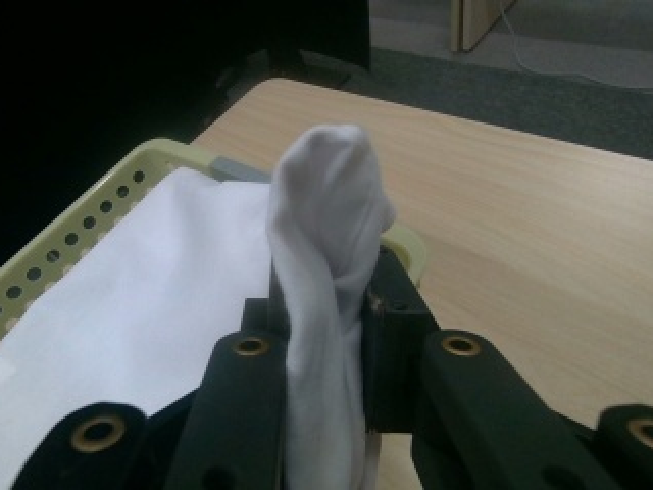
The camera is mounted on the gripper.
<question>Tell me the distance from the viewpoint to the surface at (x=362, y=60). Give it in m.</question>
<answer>Somewhere near 1.385 metres.</answer>
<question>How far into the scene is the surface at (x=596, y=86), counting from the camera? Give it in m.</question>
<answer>About 1.349 metres from the camera.</answer>
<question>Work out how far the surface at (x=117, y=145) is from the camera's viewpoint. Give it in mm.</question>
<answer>Estimated at 1161 millimetres.</answer>
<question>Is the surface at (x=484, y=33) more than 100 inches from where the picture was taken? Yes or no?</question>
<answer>no</answer>
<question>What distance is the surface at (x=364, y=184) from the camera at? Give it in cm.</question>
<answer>9.1 centimetres.</answer>
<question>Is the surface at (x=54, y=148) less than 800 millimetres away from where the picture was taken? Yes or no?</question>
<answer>no</answer>
